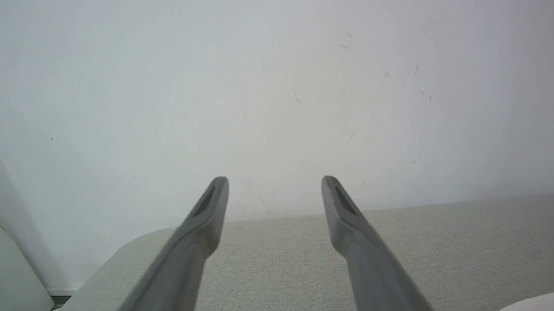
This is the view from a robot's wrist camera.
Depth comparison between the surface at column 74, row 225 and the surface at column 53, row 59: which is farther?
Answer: The surface at column 74, row 225 is the farther one.
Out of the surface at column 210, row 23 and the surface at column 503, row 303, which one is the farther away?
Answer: The surface at column 210, row 23 is deeper.
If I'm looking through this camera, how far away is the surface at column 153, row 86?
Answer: 508 mm from the camera.
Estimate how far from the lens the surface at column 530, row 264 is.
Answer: Approximately 269 mm.
